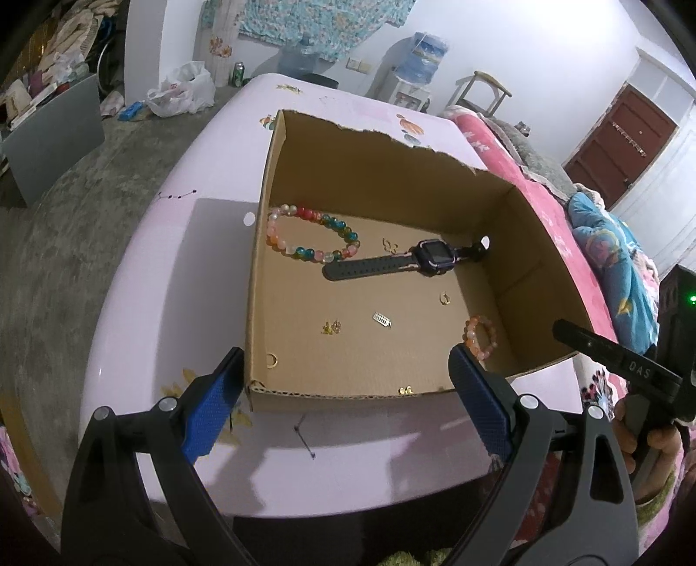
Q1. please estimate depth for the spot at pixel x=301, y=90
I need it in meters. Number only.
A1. 0.494

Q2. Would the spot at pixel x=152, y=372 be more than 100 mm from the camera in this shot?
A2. yes

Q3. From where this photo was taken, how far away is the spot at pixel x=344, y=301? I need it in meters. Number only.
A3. 0.243

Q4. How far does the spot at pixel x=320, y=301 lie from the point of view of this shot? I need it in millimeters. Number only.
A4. 235

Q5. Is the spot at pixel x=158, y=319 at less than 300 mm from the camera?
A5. yes

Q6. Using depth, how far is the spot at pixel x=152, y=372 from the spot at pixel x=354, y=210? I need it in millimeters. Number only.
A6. 259

